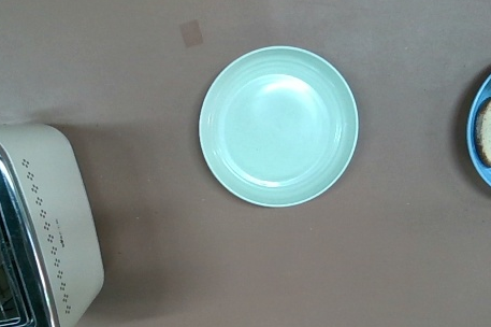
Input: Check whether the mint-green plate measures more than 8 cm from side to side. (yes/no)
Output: Yes.
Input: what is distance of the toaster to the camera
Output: 37.7 cm, roughly.
